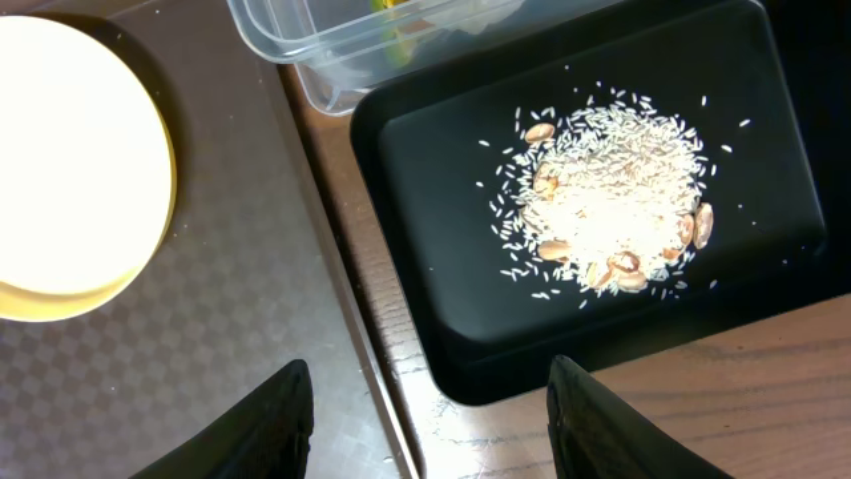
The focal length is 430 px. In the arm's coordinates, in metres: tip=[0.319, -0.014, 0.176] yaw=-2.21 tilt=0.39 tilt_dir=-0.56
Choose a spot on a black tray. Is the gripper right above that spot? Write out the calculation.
Black tray: pixel (672, 51)
Where the gripper would land: (432, 280)
Error right in the image ≈ 0.145 m
Error up in the image ≈ 0.143 m
Image right, in the arm's axes = (cos(yaw), sin(yaw)) = (cos(-2.21), sin(-2.21)) = (-0.597, -0.803)
Image up, in the arm's axes = (-sin(yaw), cos(yaw)) = (0.803, -0.597)
Move = error right × image right + error up × image up = 0.145 × (-0.597, -0.803) + 0.143 × (0.803, -0.597) = (0.028, -0.202) m
Goal = tip + move = (0.319, -0.014) + (0.028, -0.202) = (0.347, -0.216) m
Distance to move = √(0.028² + (-0.202)²) = 0.204 m
Lined up (within 0.02 m)? 0.204 ≥ 0.02, so no
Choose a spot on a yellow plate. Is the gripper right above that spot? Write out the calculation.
Yellow plate: pixel (87, 153)
Where the gripper would land: (432, 280)
Error right in the image ≈ -0.225 m
Error up in the image ≈ 0.080 m
Image right, in the arm's axes = (cos(yaw), sin(yaw)) = (cos(-2.21), sin(-2.21)) = (-0.597, -0.803)
Image up, in the arm's axes = (-sin(yaw), cos(yaw)) = (0.803, -0.597)
Move = error right × image right + error up × image up = -0.225 × (-0.597, -0.803) + 0.080 × (0.803, -0.597) = (0.199, 0.133) m
Goal = tip + move = (0.319, -0.014) + (0.199, 0.133) = (0.518, 0.119) m
Distance to move = √(0.199² + 0.133²) = 0.239 m
Lined up (within 0.02 m)? 0.239 ≥ 0.02, so no
